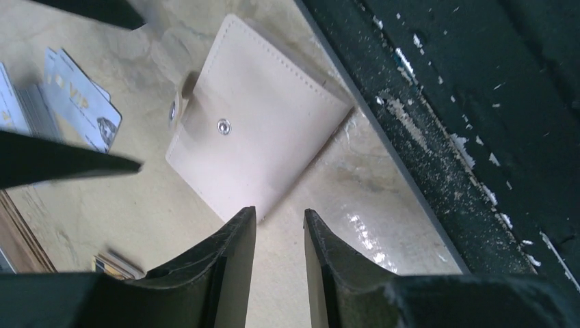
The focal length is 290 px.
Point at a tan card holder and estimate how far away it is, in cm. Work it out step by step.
Position in the image: (256, 137)
Endpoints: (193, 88), (303, 171)
Size in pixels = sqrt((303 - 193)**2 + (171 - 88)**2) = 138 px
Actual size ~ 7.5 cm
Depth = focal length * actual size / size in pixels = 290 * 7.5 / 138 = 15.8 cm
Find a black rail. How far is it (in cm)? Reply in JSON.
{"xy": [479, 123], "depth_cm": 12.5}
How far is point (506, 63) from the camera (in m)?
0.115
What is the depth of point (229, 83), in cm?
15.2
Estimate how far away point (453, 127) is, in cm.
12.9
